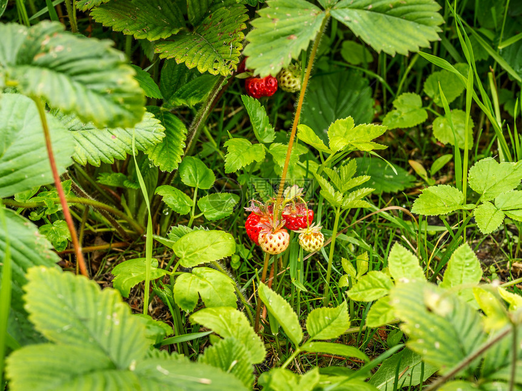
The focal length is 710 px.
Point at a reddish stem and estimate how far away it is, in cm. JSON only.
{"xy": [61, 188], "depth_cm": 28.8}
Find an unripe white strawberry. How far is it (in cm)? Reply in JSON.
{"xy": [274, 241], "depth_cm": 34.5}
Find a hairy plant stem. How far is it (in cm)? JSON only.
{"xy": [299, 111], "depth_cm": 33.5}
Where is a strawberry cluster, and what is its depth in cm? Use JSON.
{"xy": [283, 222], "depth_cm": 35.7}
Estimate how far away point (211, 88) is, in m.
0.41
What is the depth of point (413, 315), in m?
0.27
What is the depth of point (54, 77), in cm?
26.7
